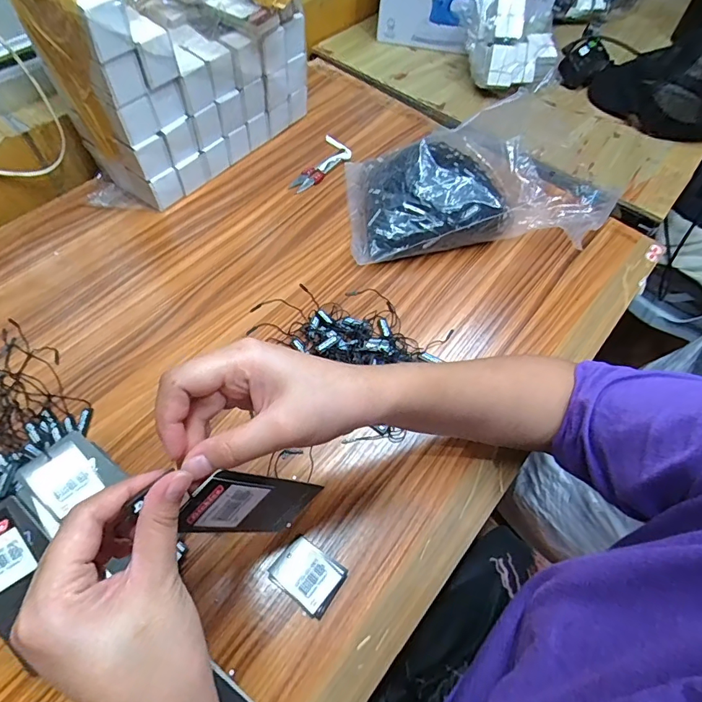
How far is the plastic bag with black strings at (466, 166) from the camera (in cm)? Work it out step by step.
Edges: (348, 212), (621, 190)
Real size ≈ 33.2 cm
Apparent size = √((621 - 348)² + (212 - 190)²) = 274 px
Focal length ≈ 440 px
Depth = focal length × real size / apparent size = 440 × 33.2 / 274 = 53.3 cm
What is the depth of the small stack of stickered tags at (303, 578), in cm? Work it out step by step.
Edges: (279, 555), (334, 597)
Real size ≈ 5.6 cm
Apparent size = √((334 - 279)² + (597 - 555)²) = 69 px
Depth = focal length × real size / apparent size = 440 × 5.6 / 69 = 35.7 cm
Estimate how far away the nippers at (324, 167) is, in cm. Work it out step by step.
Edges: (337, 139), (299, 193)
Real size ≈ 8.9 cm
Apparent size = √((337 - 299)² + (193 - 139)²) = 66 px
Depth = focal length × real size / apparent size = 440 × 8.9 / 66 = 59.3 cm
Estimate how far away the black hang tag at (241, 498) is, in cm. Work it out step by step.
Edges: (186, 501), (311, 500)
Real size ≈ 7.5 cm
Apparent size = √((311 - 186)² + (501 - 500)²) = 125 px
Depth = focal length × real size / apparent size = 440 × 7.5 / 125 = 26.4 cm
